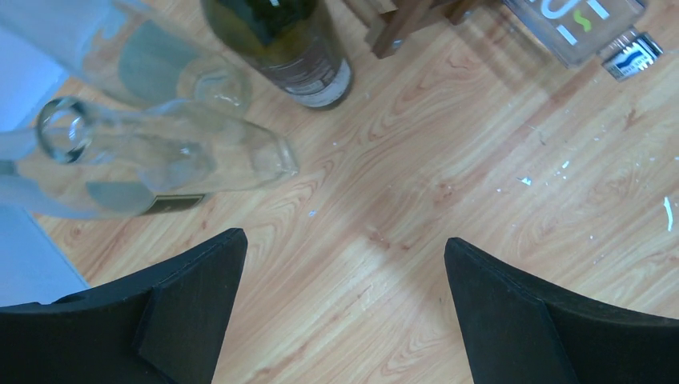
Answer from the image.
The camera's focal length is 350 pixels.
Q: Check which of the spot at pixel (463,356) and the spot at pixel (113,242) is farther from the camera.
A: spot at pixel (113,242)
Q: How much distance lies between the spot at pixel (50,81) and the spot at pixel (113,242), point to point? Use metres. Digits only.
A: 0.232
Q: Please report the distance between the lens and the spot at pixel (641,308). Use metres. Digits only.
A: 0.345
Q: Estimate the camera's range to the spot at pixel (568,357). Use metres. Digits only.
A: 0.064
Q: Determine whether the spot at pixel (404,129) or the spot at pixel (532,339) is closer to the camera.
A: spot at pixel (532,339)
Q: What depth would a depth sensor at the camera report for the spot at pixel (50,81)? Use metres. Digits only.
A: 0.452
